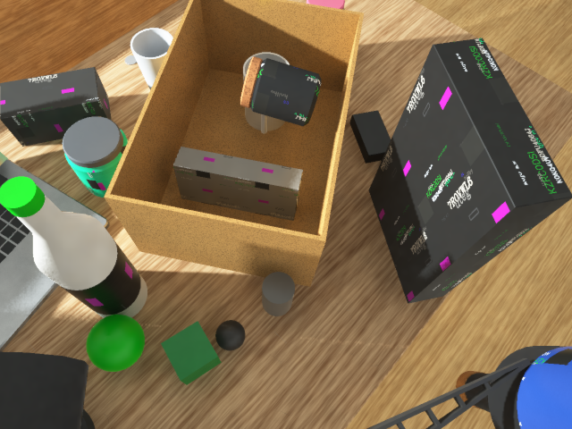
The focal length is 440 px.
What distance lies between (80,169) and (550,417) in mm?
605

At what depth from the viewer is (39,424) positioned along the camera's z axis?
0.216 m

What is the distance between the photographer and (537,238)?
4.776 feet

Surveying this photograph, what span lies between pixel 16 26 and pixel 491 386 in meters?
0.945

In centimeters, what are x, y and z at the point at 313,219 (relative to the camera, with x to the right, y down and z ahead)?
(4.2, 0.8, 69.5)

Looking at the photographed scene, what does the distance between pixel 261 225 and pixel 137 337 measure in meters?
0.219

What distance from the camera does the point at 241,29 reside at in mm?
731

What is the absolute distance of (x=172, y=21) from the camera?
880 millimetres

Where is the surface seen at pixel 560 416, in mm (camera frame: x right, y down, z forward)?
(134, 98, 219)

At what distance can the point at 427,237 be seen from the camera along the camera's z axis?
54.5 cm

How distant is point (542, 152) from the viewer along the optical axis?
0.401m

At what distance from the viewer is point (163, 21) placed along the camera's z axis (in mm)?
877

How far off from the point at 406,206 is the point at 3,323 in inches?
22.23

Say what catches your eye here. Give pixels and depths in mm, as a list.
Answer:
- ball (115, 342): 534 mm
- cylinder (277, 293): 574 mm
- block (190, 353): 549 mm
- bottle (76, 251): 432 mm

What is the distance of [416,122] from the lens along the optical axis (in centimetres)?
52.2
